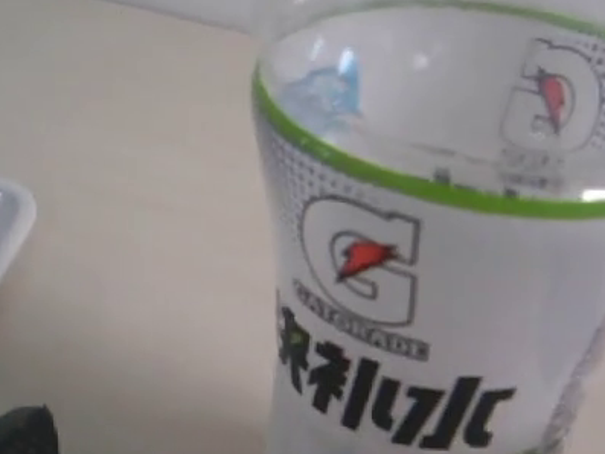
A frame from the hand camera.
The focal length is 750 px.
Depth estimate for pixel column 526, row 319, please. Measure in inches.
4.0 in
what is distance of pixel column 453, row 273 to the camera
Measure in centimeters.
9.6 cm
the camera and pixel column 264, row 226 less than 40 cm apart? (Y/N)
Y
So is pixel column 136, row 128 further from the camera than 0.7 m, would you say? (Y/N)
N
